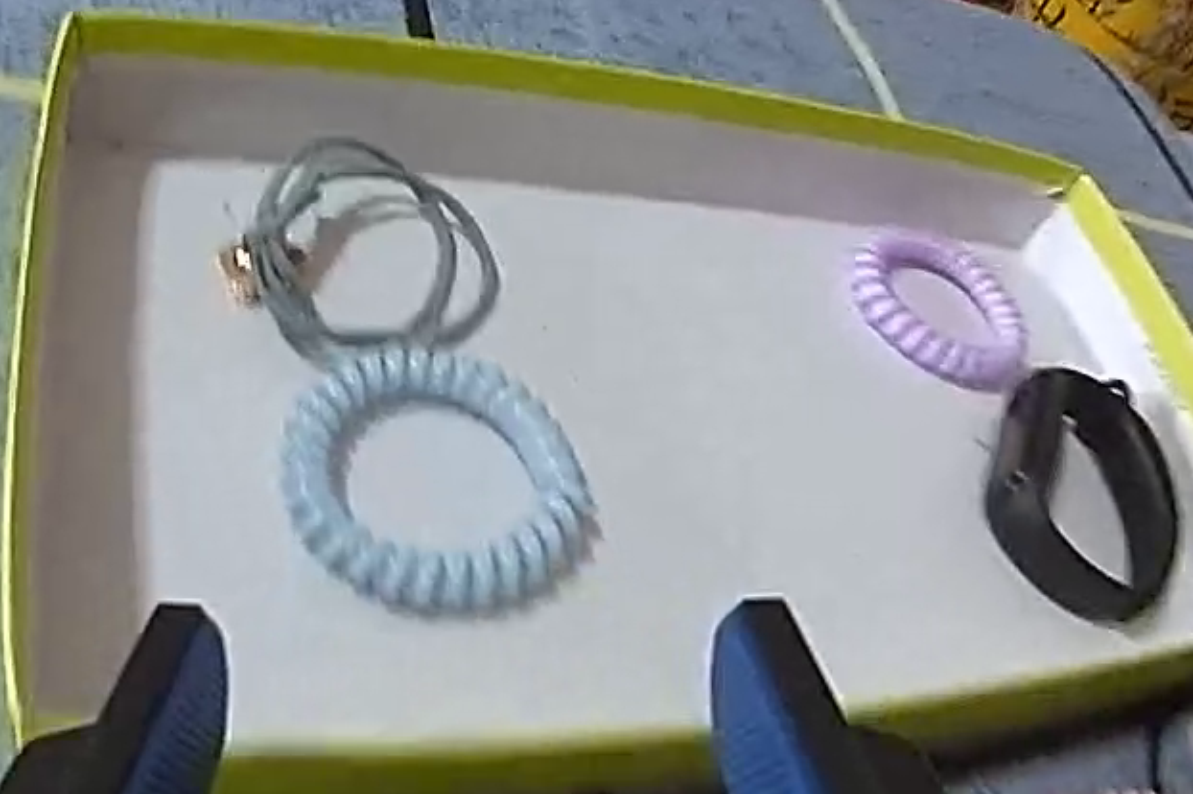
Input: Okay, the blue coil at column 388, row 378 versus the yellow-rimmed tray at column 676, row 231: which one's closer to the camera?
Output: the blue coil
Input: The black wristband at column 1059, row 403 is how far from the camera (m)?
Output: 0.252 meters
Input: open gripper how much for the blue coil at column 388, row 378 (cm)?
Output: 5.3 centimeters
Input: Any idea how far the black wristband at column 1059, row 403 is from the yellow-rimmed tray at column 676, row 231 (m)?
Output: 0.102 meters
